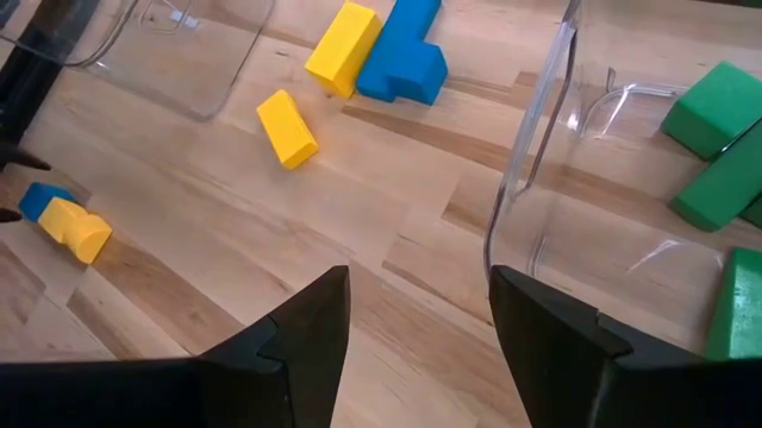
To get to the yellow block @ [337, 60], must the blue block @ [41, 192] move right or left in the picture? right
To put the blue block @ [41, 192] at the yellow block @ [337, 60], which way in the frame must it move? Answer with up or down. up
